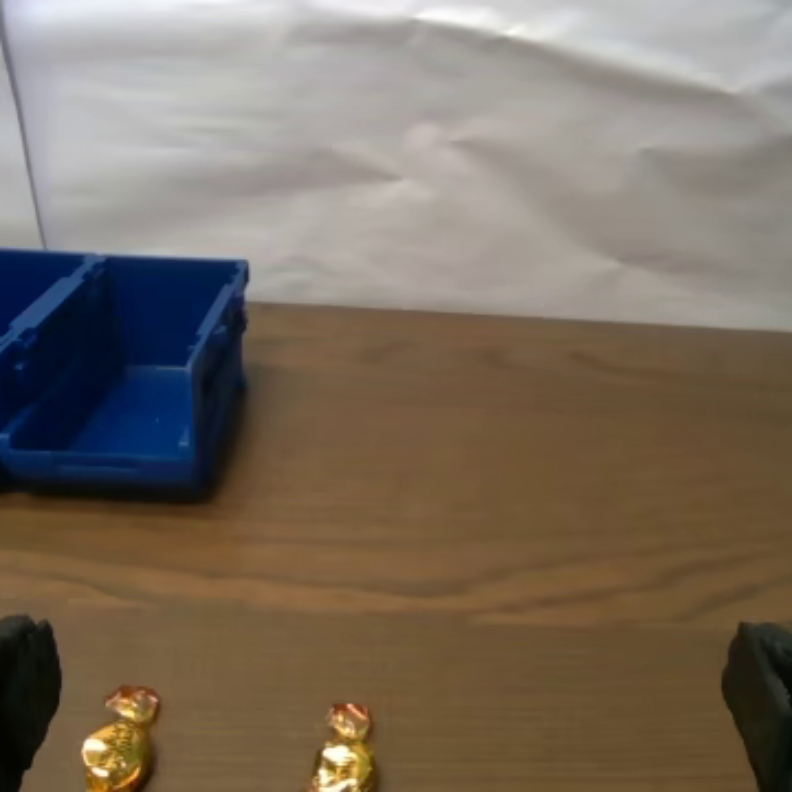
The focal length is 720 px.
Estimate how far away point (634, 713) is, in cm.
28.2
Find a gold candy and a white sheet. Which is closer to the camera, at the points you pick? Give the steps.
Gold candy: pixel (117, 751), depth ≈ 24.2 cm
White sheet: pixel (733, 163), depth ≈ 55.6 cm
Depths: 24.2 < 55.6
Answer: gold candy
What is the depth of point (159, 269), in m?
0.463
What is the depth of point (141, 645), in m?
0.297
